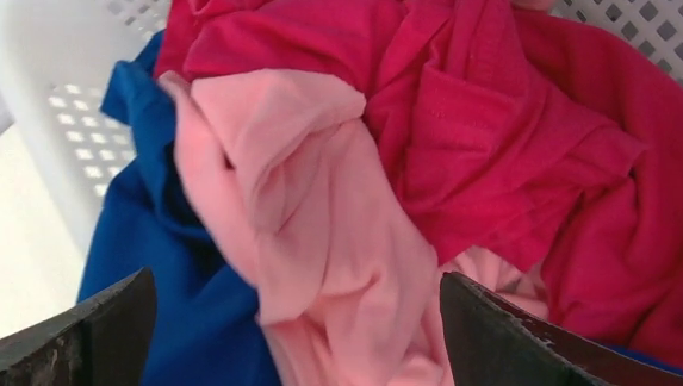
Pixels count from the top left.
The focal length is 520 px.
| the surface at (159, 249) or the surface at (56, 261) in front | The surface at (159, 249). |
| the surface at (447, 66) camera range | 208 mm. |
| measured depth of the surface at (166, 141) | 211 mm. |
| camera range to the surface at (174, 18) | 266 mm. |
